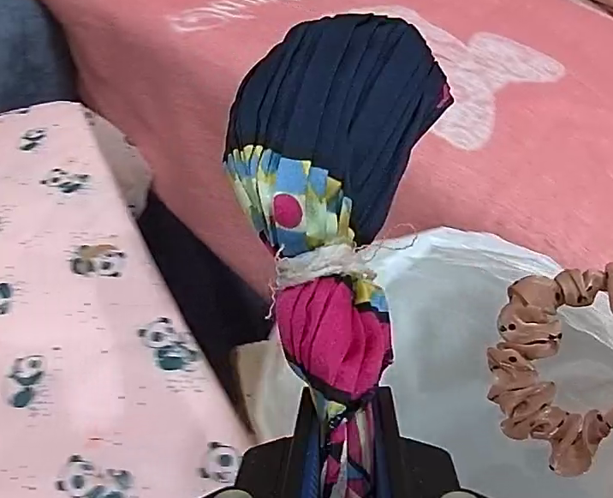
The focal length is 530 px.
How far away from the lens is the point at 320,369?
10.6cm

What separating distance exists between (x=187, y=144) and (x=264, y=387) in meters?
0.338

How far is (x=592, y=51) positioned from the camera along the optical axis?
1.915 feet

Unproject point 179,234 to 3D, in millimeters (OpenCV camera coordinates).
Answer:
(-156, -18, 633)

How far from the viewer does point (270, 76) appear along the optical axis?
12.0 cm

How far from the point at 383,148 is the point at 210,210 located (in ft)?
1.449

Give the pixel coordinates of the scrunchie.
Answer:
[559,358]

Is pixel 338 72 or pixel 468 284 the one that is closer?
pixel 338 72

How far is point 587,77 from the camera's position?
522 millimetres

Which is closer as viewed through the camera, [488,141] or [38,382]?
[38,382]

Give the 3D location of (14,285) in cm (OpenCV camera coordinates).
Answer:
(-18.1, 2.1, 28.9)

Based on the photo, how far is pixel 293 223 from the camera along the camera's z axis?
0.113m

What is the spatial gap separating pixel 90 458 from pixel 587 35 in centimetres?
75.4

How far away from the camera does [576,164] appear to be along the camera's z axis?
0.394 metres

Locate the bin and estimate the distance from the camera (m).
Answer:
[448,326], 0.369 m

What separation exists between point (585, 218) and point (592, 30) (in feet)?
1.569

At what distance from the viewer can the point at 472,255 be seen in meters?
0.325

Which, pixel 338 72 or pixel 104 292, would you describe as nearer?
pixel 338 72

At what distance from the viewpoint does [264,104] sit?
0.120 m
